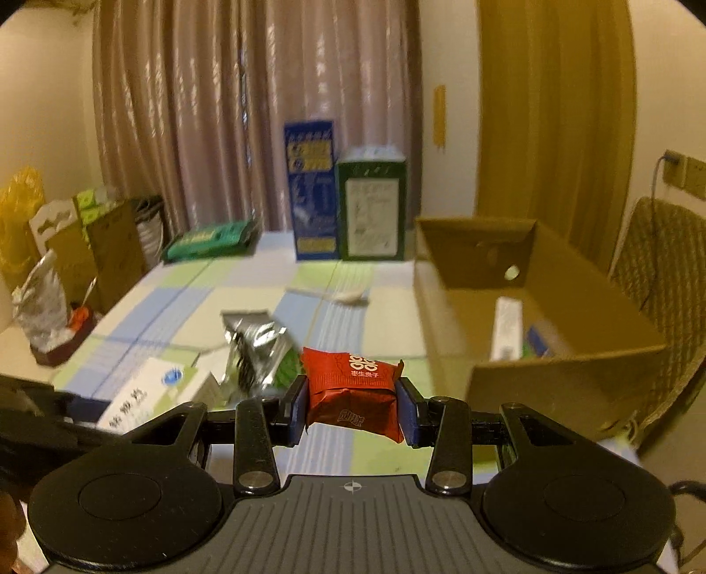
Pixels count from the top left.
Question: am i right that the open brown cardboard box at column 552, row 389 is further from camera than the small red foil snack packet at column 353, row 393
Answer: yes

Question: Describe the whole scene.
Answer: A black gripper is working over a table with a checked cloth in blue, green and cream, in an indoor room. Several packages and boxes are on the table, including an open cardboard box on the right. Shiny curtains hang in the background, and there is a woven chair back at the right edge.

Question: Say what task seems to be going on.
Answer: Picking up and packing items

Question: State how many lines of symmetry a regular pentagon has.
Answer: A regular pentagon has five lines of symmetry.

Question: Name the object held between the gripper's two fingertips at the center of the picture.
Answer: A small red snack packet

